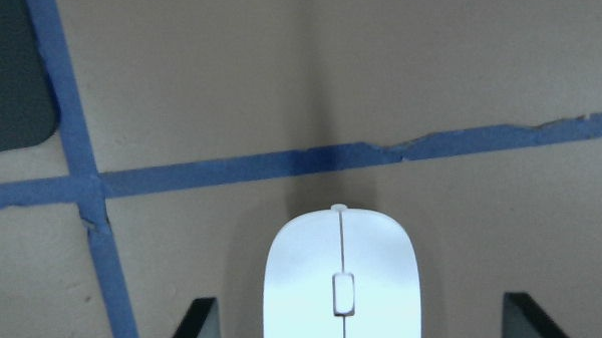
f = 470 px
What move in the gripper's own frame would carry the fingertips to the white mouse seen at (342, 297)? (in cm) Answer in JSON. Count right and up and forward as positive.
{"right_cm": -0.5, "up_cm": 0.1, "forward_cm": 0.4}

